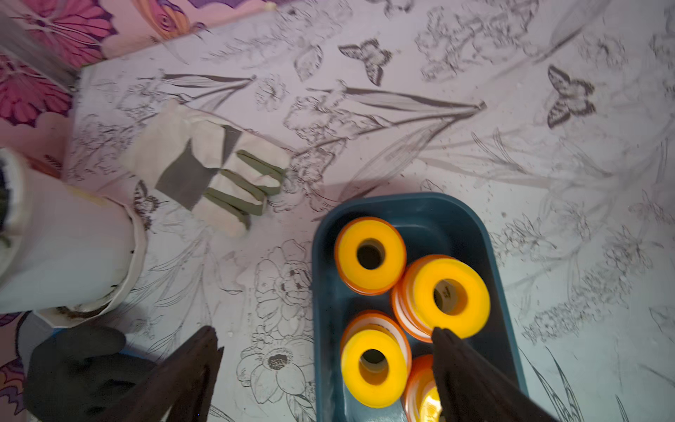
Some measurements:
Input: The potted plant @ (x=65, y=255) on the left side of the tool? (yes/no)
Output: yes
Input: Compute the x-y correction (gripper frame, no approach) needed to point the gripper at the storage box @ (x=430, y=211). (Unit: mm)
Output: 115 millimeters right / 36 millimeters down
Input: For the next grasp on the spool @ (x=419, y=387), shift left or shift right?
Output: right
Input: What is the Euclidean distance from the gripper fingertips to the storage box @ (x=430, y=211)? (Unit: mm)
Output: 210 millimeters
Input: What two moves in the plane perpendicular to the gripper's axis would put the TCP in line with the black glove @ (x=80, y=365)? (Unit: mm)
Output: 292 millimeters left / 195 millimeters down
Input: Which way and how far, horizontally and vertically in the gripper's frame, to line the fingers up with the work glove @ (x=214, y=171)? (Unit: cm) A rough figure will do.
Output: 17 centimeters left / 3 centimeters down
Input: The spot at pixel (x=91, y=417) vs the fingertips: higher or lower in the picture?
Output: lower
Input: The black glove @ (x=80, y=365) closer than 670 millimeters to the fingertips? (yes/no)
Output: yes
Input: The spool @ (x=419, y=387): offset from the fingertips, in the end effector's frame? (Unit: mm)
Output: 86 millimeters right / 151 millimeters down / 63 millimeters forward
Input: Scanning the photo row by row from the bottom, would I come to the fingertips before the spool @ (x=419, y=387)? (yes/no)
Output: no
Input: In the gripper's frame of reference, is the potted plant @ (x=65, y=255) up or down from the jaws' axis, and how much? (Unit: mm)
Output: 70 millimeters down
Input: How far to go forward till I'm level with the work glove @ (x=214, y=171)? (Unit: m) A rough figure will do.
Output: 0.27 meters
